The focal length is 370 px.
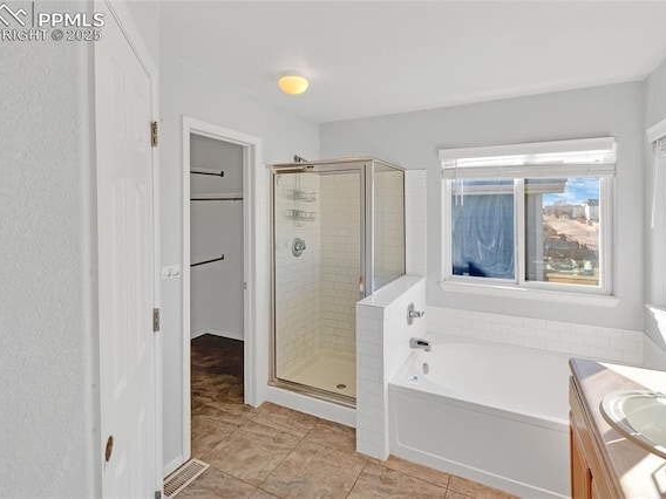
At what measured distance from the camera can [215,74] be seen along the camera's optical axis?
2.53 meters

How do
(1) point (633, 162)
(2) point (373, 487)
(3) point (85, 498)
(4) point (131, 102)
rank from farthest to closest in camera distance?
(1) point (633, 162)
(2) point (373, 487)
(4) point (131, 102)
(3) point (85, 498)

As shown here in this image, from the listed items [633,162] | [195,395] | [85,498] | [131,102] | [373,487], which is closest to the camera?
[85,498]

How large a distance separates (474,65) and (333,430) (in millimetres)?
2665

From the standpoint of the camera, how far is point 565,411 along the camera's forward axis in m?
2.58

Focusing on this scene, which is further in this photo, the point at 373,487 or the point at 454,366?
the point at 454,366

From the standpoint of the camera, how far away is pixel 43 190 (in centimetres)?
76

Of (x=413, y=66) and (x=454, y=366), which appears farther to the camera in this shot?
(x=454, y=366)

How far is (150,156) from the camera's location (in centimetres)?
168

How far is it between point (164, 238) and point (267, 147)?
1288 millimetres

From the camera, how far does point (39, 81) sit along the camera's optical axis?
2.47 feet

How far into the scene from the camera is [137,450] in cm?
143

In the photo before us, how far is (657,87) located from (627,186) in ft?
2.17

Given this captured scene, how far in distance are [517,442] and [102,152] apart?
2378mm

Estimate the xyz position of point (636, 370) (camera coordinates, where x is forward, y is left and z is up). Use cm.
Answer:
(157, -127, -51)

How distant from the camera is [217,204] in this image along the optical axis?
4.62 metres

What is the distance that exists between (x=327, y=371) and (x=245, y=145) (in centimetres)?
210

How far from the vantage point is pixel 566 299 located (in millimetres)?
2908

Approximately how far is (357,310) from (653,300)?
204cm

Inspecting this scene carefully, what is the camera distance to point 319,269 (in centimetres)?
358

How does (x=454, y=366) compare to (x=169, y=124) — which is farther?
(x=454, y=366)

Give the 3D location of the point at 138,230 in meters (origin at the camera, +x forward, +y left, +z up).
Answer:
(1.44, 0.75, 0.07)

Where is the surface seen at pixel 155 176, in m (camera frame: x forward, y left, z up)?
(1.75, 0.83, 0.34)
